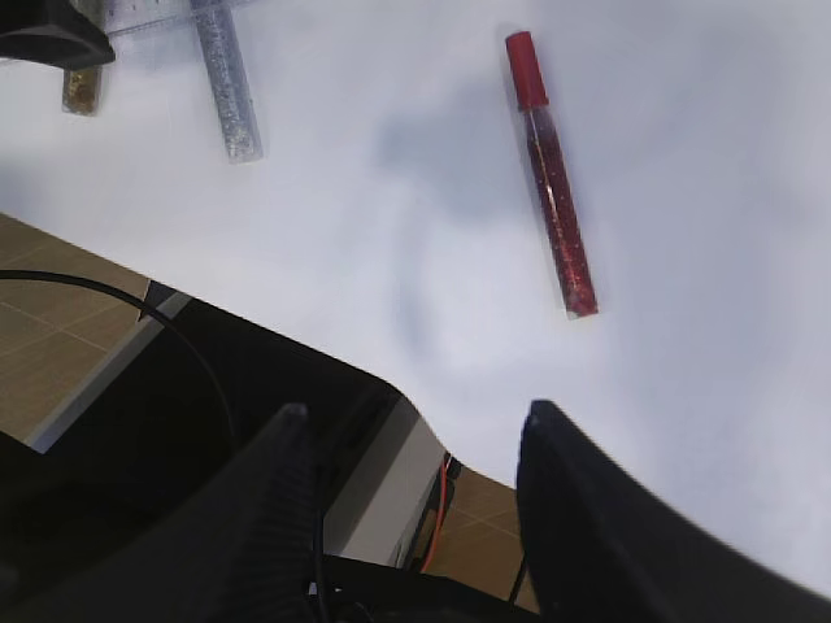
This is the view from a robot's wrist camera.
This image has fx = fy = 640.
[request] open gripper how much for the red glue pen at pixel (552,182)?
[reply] 1.5 cm
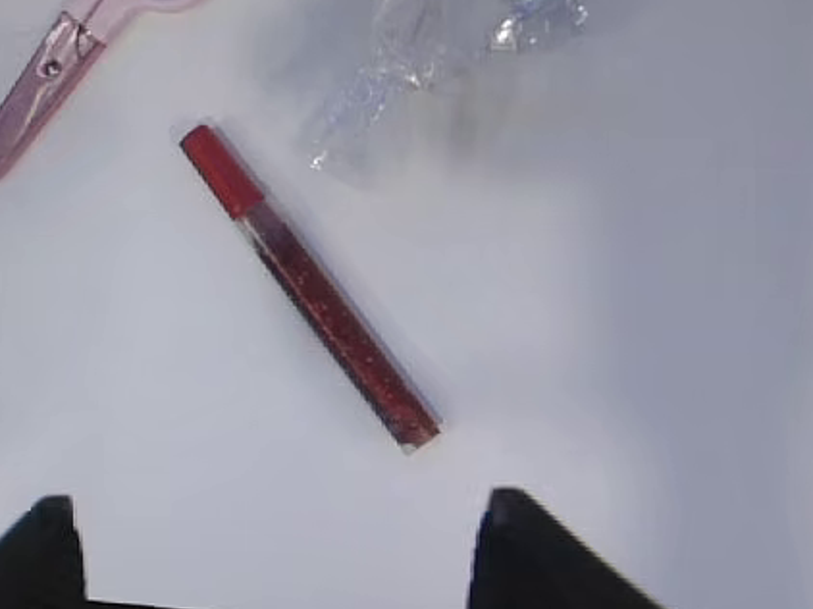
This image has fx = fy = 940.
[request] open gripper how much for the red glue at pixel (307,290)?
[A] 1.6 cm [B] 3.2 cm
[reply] [A]
